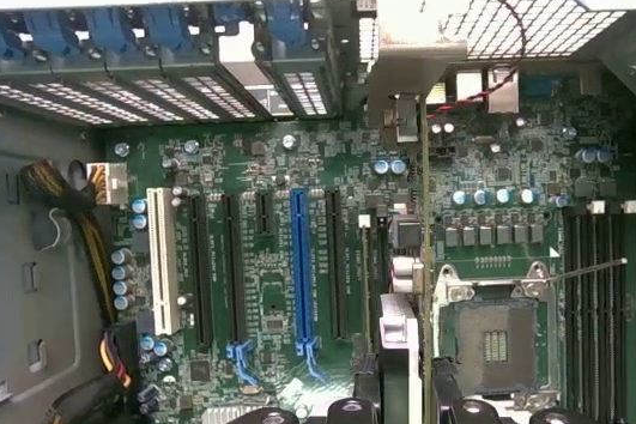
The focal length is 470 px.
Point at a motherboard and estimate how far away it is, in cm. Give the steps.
Pixel: (265, 235)
Opposite edges: (115, 284), (635, 246)
Size in pixels = √((635 − 115)² + (284 − 246)²) = 521 px
Actual size ≈ 31.5 cm
Depth = focal length × actual size / size in pixels = 470 × 31.5 / 521 = 28.4 cm
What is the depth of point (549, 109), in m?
0.285
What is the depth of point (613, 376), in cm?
29.1
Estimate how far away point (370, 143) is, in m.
0.284
